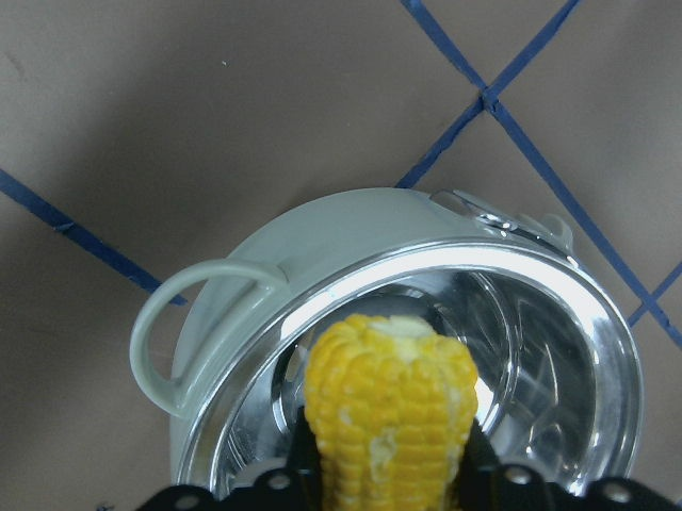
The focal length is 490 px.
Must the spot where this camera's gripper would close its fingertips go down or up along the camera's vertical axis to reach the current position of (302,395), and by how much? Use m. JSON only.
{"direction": "down", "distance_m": 0.021}

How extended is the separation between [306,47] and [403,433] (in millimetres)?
240

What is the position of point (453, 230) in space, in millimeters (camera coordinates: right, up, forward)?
(46, 10, 210)

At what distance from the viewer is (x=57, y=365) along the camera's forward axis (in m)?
0.305

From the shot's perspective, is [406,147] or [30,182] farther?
[406,147]

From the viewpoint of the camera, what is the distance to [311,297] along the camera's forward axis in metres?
0.193

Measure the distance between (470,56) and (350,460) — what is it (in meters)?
0.276

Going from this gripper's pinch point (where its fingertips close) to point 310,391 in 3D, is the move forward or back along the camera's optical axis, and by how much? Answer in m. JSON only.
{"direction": "back", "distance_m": 0.020}

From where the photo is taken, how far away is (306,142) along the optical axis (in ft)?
1.015

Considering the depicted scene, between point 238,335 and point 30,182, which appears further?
point 30,182

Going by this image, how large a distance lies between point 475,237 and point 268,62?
6.66 inches

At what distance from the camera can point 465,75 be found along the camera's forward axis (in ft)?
1.065

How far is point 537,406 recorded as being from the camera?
311 mm

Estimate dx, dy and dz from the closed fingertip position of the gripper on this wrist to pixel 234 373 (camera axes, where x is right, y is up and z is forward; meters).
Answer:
(-0.056, 0.012, 0.034)

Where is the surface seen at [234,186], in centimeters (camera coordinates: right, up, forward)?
(-6.9, 4.2, 30.5)

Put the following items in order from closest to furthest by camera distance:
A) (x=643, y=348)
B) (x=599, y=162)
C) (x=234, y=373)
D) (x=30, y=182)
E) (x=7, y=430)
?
(x=234, y=373), (x=30, y=182), (x=7, y=430), (x=599, y=162), (x=643, y=348)

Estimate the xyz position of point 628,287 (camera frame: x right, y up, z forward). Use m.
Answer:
(0.237, -0.028, 0.413)

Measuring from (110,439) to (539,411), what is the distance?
28.0 centimetres

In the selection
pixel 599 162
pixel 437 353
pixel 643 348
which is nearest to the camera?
pixel 437 353

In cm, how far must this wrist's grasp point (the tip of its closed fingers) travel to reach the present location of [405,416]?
3.3

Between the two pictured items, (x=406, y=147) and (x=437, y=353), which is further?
(x=406, y=147)

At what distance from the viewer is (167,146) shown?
289 mm

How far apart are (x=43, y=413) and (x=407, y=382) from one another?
0.923ft

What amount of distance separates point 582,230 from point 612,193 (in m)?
0.037

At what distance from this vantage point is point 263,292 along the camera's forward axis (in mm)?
202

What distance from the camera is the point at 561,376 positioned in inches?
11.42

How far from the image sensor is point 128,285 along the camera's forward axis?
0.996ft
